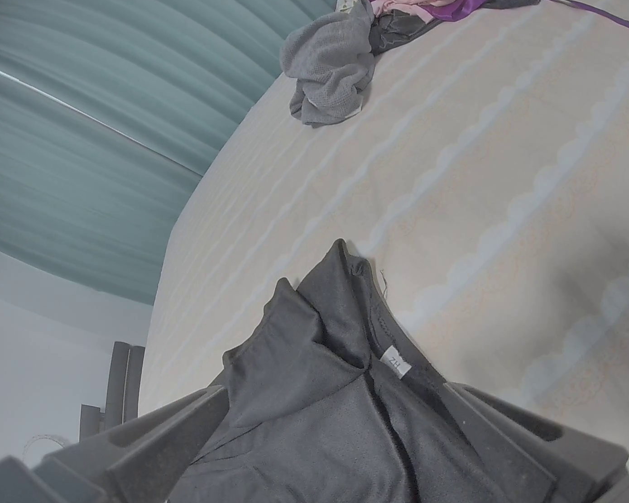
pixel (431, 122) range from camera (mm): 194
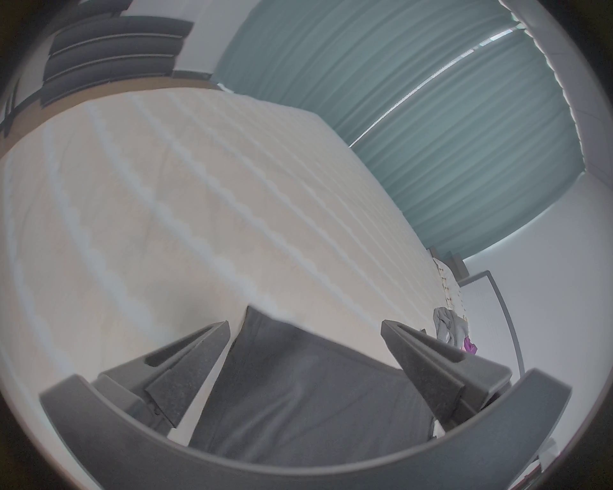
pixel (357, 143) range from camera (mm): 1219
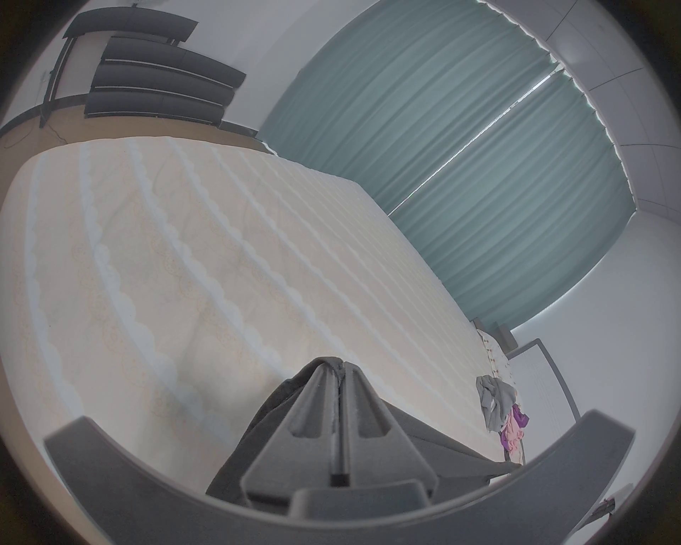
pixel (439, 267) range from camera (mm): 1512
